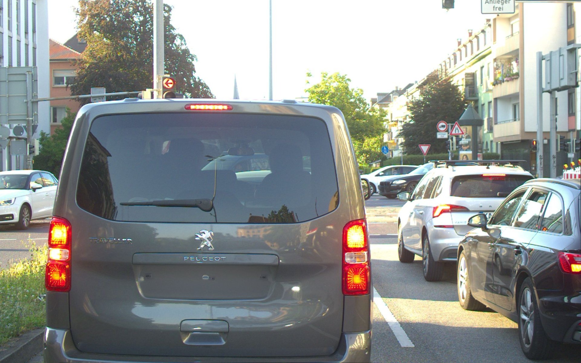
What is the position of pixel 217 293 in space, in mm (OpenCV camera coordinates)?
(-377, 610, 5503)

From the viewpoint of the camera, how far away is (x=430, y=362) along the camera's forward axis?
322 inches

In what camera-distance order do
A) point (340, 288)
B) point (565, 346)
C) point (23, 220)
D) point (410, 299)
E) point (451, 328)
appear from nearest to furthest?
point (340, 288) → point (565, 346) → point (451, 328) → point (410, 299) → point (23, 220)

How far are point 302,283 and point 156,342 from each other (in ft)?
2.72

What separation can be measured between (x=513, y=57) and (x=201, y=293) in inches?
2772

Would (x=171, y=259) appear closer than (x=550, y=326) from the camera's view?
Yes

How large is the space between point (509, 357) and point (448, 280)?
513cm

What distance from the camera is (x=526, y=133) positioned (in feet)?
222

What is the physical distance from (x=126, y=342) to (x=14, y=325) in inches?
123

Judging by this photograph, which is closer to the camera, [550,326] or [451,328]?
[550,326]

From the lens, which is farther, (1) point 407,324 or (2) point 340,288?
(1) point 407,324

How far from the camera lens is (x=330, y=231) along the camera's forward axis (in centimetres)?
553

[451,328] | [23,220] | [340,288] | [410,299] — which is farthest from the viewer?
[23,220]

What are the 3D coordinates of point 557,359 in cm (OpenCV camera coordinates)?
(205, 137, 789)

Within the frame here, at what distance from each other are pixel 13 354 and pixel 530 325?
400 cm

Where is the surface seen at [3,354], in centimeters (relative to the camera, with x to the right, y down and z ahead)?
(-210, 129, 763)

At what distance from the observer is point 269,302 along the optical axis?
17.6ft

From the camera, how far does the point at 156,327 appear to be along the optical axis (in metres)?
5.47

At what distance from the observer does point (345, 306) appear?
5.53 meters

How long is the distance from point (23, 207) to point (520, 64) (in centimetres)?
5420

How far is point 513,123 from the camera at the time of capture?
231 ft

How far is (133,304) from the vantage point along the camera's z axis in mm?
5509

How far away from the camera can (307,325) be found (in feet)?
18.1
